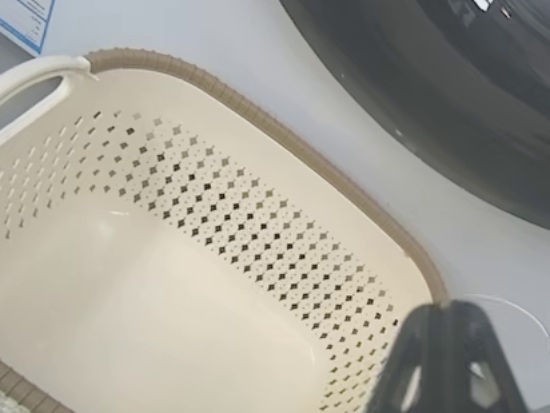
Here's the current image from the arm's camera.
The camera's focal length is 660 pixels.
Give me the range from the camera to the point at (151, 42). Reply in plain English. Its depth is about 46.8 centimetres.
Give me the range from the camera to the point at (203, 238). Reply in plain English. Its depth is about 52.8 centimetres.
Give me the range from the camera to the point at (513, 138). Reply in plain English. Its depth is about 34.4 centimetres.
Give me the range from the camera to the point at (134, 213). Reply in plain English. Its depth is about 52.5 centimetres.
